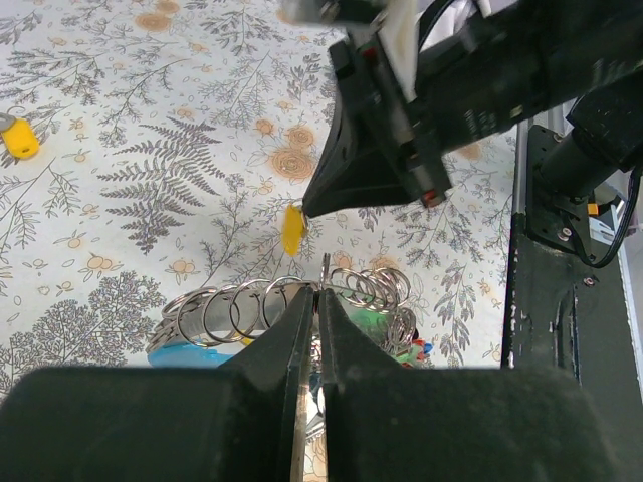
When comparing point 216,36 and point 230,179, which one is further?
point 216,36

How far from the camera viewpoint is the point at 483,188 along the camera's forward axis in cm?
43.2

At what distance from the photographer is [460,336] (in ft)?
1.060

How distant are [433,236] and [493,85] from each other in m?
0.205

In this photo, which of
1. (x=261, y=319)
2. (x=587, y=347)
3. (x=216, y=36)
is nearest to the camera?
(x=261, y=319)

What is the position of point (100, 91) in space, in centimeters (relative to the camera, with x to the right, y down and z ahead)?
(-22.0, -15.2, 38.0)

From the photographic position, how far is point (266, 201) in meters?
0.353

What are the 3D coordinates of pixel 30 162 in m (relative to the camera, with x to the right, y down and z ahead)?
(-0.243, -0.070, 0.320)

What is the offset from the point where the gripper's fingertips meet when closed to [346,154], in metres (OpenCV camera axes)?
(0.016, -0.070, 0.067)

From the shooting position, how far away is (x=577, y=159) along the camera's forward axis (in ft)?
1.333

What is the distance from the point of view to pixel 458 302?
1.119ft

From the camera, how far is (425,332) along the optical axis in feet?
1.043

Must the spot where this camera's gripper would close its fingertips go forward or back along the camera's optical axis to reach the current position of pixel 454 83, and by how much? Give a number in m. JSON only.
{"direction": "forward", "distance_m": 0.039}

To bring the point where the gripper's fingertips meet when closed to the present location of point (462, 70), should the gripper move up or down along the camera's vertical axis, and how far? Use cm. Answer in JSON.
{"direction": "up", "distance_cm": 10.3}

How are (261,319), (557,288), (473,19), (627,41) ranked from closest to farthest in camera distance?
(261,319), (627,41), (473,19), (557,288)

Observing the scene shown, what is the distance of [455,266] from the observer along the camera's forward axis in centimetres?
36.2

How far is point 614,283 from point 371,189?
304mm

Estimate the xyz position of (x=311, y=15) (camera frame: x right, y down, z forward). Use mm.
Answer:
(-4, -84, 141)

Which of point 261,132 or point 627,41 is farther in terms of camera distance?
point 261,132

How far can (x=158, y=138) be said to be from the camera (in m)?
0.365

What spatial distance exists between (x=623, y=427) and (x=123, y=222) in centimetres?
43.0

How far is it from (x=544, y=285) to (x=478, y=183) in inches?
5.15

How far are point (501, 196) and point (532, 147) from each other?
0.103 meters

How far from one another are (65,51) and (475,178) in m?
0.457

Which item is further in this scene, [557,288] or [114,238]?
[557,288]

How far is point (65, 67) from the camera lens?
0.387m

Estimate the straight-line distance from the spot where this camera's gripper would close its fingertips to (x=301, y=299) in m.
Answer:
0.020
